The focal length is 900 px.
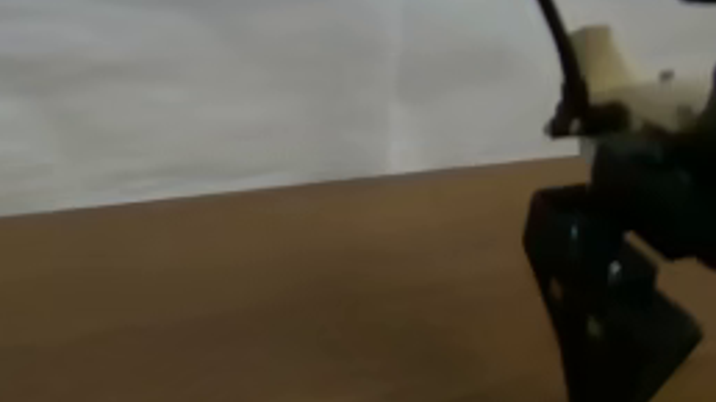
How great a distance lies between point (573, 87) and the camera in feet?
1.133

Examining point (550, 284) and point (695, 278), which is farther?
point (695, 278)

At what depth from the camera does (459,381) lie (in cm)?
44.9

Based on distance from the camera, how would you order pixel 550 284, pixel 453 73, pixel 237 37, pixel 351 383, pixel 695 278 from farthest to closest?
1. pixel 453 73
2. pixel 237 37
3. pixel 695 278
4. pixel 351 383
5. pixel 550 284

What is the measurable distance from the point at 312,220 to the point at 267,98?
9.5cm

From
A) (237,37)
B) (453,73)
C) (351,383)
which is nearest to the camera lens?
(351,383)

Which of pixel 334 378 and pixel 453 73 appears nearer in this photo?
pixel 334 378

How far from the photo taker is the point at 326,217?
2.046 ft

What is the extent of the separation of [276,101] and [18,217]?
198 mm

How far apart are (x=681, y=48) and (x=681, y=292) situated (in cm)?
26.9

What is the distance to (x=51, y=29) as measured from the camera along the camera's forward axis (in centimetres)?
57.9

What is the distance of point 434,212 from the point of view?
63.8 cm

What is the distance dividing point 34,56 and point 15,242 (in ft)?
0.399

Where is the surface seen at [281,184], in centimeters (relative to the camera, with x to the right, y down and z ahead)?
(-5.8, -1.1, 67.4)

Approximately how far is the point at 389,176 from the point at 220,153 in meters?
0.133

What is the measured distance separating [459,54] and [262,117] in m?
0.153

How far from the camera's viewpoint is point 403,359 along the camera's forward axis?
0.466m

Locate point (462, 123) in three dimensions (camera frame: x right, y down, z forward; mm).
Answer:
(78, -58, 701)

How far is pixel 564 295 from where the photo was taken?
291mm

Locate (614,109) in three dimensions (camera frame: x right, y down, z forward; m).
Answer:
(0.090, -0.032, 0.329)

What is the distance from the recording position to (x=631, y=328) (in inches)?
10.55

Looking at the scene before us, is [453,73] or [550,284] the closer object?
[550,284]

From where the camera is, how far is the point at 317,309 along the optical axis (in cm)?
51.0
